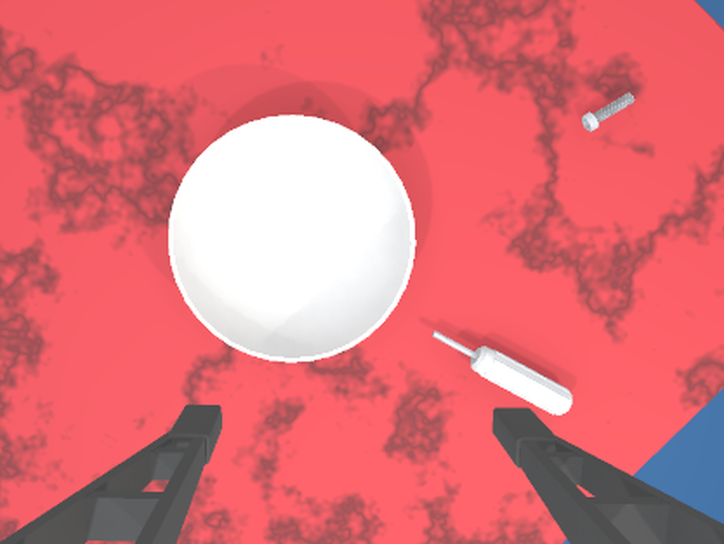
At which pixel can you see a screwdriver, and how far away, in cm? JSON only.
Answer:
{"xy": [516, 378], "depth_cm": 48.7}

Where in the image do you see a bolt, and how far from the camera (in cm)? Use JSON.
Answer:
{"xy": [606, 112], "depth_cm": 47.6}

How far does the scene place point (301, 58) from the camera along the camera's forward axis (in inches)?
18.22

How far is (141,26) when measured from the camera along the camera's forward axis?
45.0 centimetres

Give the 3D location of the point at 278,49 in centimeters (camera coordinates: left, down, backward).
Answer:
(6.0, -15.7, -46.1)

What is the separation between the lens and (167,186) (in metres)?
0.467

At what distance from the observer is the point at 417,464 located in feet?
1.684

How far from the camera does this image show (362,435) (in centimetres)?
50.6

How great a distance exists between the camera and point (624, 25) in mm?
478

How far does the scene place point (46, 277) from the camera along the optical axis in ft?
1.539

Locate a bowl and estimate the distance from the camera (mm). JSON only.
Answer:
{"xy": [292, 238], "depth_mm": 476}

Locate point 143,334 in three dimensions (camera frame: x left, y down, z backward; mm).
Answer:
(166, 48, -481)

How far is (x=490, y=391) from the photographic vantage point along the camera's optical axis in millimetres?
509
